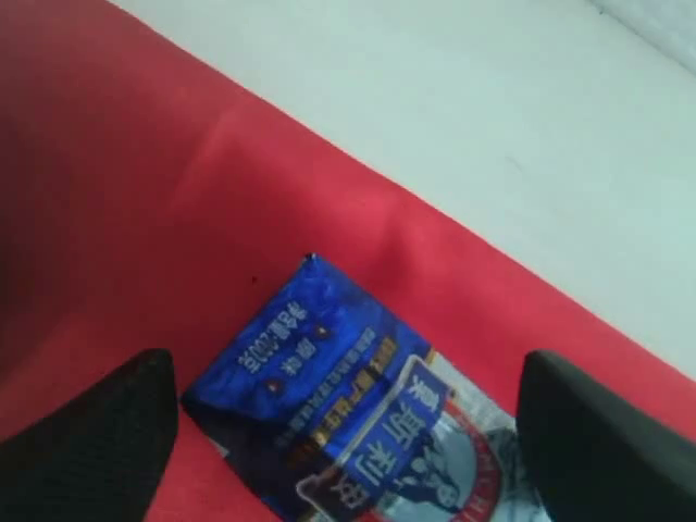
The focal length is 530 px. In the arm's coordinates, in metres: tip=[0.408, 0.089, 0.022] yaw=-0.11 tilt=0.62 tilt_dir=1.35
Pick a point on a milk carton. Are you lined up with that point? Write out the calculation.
Milk carton: pixel (348, 402)
Spot straight below the gripper: (352, 390)
Offset right in the picture ≈ -0.002 m
Offset up in the picture ≈ -0.003 m
Picture right, in the arm's axes = (cos(yaw), sin(yaw)) = (cos(-0.11), sin(-0.11)) = (0.994, -0.110)
Picture up, in the arm's axes = (-sin(yaw), cos(yaw)) = (0.110, 0.994)
Move = offset right * picture right + offset up * picture up = -0.002 * (0.994, -0.110) + (-0.003) * (0.110, 0.994) = (-0.002, -0.003) m
Target = tip + move = (0.408, 0.089) + (-0.002, -0.003) = (0.406, 0.086) m
Length of the move = sqrt((-0.002)^2 + (-0.003)^2) = 0.004 m
Lined up (within 0.02 m)? 0.004 < 0.02, so yes
